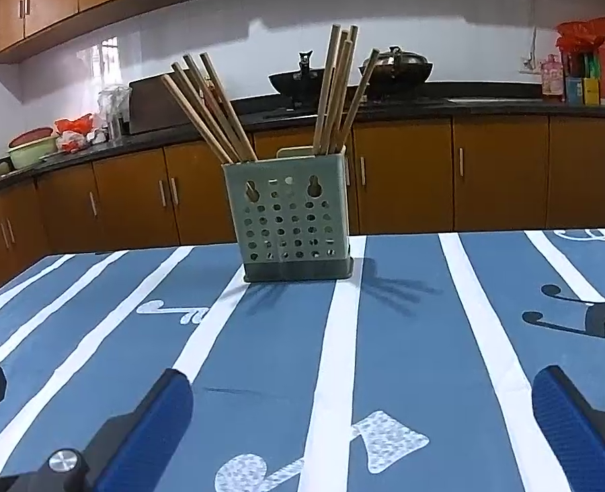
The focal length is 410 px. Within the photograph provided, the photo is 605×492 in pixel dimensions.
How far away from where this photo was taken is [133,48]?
200.4 centimetres

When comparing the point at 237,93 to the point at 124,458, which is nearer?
the point at 124,458

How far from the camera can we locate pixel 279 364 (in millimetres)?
334

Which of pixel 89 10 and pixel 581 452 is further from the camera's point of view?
pixel 89 10

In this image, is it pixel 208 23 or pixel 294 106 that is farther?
pixel 208 23

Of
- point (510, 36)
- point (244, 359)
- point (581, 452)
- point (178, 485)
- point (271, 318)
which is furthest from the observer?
point (510, 36)

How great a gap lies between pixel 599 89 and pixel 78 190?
2526 millimetres

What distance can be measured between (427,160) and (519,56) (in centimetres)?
96.8

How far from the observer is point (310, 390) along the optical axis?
0.973ft

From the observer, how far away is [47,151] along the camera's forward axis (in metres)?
1.99

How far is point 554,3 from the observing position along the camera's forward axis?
1.64 m

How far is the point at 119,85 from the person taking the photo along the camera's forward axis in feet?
6.63

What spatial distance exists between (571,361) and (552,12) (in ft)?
7.34

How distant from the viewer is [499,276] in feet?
1.40

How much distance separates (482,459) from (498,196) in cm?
150.8

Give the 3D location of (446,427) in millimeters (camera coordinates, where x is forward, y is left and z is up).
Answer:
(239, -91, -118)

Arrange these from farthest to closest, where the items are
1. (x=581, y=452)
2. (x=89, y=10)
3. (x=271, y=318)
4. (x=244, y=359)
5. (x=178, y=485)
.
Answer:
(x=89, y=10) → (x=271, y=318) → (x=244, y=359) → (x=178, y=485) → (x=581, y=452)

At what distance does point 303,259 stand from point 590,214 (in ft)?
5.27

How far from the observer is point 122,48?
2008 mm

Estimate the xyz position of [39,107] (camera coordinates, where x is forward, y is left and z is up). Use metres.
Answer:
(2.171, 1.727, 0.884)

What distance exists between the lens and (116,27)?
1970 millimetres

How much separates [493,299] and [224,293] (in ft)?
0.97

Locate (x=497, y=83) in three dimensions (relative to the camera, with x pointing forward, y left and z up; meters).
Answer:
(1.851, -0.982, 0.856)
